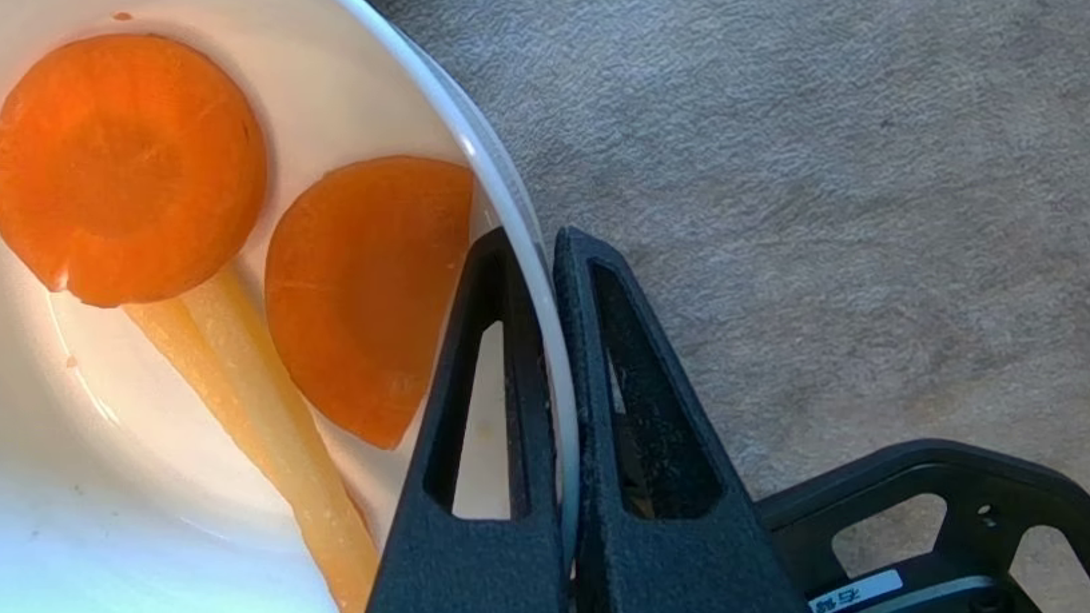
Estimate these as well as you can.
How wide is the round carrot slice @ 119,163, for grasping purposes? A rough figure will do.

0.04 meters.

Estimate, in the real 3D scene, the distance from the plain round white deep-sided bowl @ 30,514 to the round carrot slice @ 119,163. A rough figure will do.

0.06 meters.

